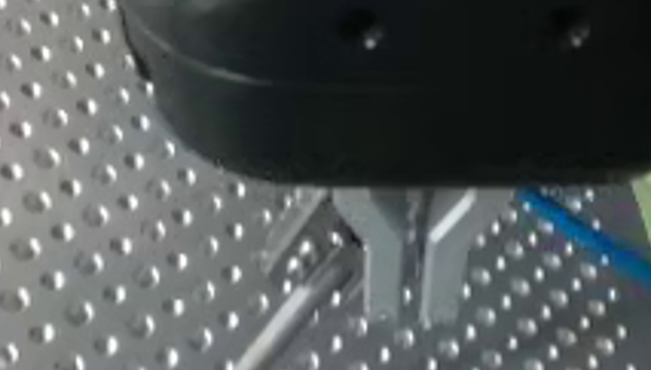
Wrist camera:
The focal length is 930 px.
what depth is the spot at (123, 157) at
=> 0.345 m
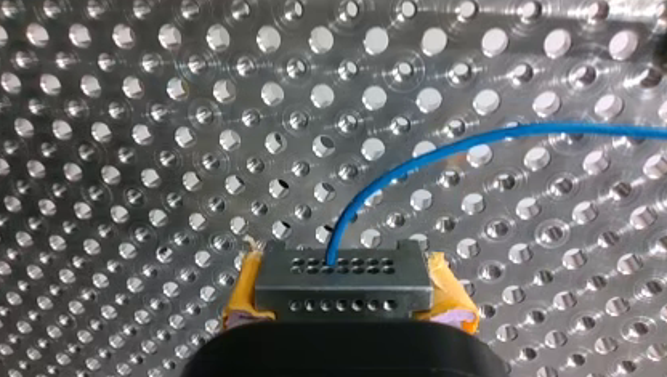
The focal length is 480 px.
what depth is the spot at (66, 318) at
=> 0.271 m
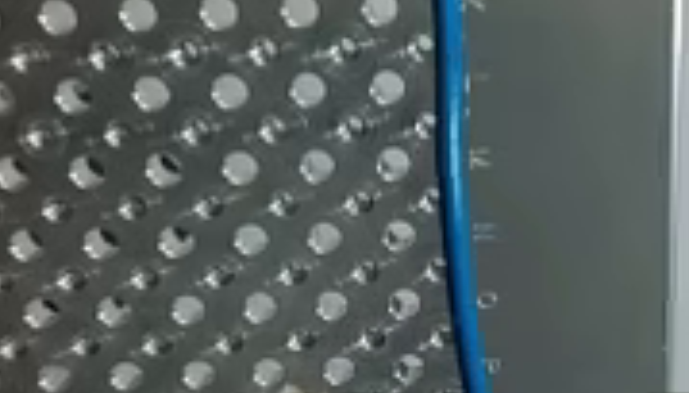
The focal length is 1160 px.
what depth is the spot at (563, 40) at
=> 0.287 m
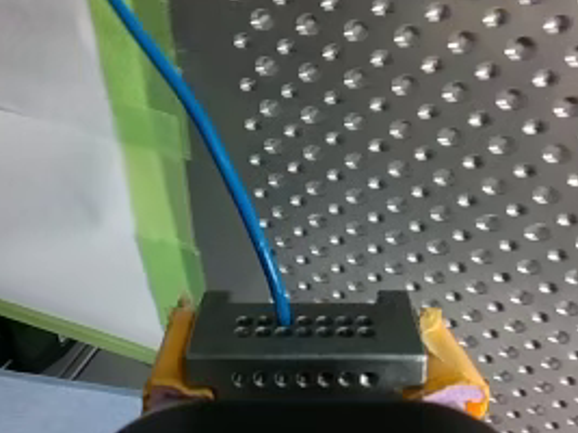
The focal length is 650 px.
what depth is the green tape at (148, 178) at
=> 0.356 m
